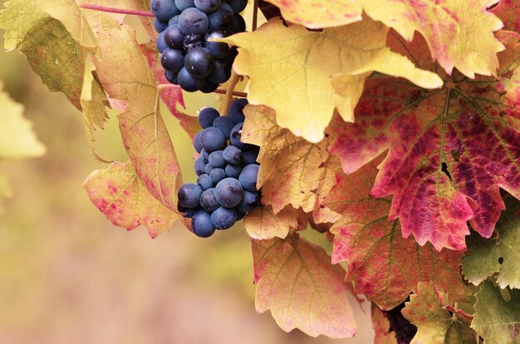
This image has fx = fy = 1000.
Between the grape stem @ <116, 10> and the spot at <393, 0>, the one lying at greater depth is the grape stem @ <116, 10>.
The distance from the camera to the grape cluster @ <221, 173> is 52 cm.
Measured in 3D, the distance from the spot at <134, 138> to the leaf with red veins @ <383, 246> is 14 cm.
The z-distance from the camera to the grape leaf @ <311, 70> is 47 cm.
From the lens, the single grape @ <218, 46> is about 49 cm away.
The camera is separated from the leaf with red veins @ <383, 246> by 51 cm.
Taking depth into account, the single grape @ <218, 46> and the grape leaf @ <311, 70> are 5 cm apart.
